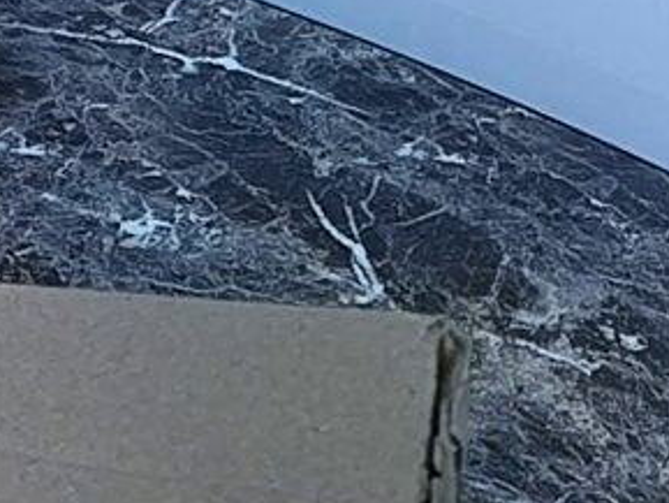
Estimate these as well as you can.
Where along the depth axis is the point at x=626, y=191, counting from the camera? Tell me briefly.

It's about 49.3 cm away.

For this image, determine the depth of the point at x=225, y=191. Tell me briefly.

Estimated at 43.0 cm.

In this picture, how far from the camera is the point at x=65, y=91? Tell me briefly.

47.0 cm, roughly.

